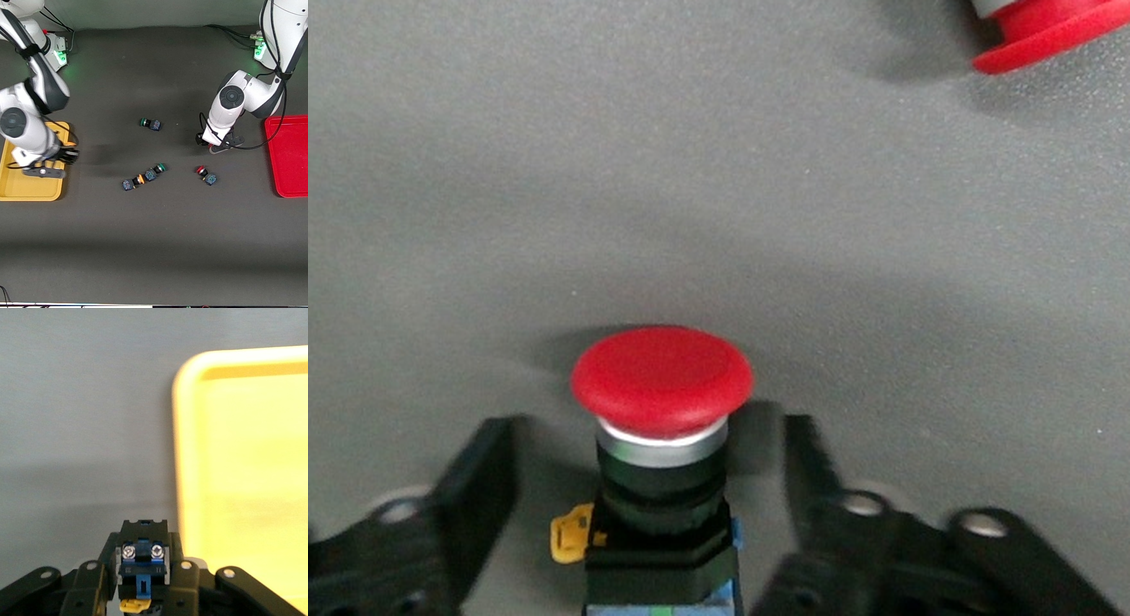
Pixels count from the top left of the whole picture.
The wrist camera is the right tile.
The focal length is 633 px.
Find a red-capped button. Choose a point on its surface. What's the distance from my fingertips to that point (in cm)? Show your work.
Where the fingertips would meet: pixel (651, 471), depth ≈ 16.4 cm
Red-capped button: pixel (659, 397), depth ≈ 12.5 cm
Ahead = object depth − fingertip depth = 12.5 − 16.4 = -3.9 cm
Right of the fingertips ≈ 0.4 cm
Down from the fingertips ≈ -3.0 cm
Distance = √(ahead² + right² + down²) = √((-3.9)² + 0.4² + (-3.0)²) = 4.9 cm
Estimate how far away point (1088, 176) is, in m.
0.148
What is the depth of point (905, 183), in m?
0.148
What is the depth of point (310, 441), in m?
0.160
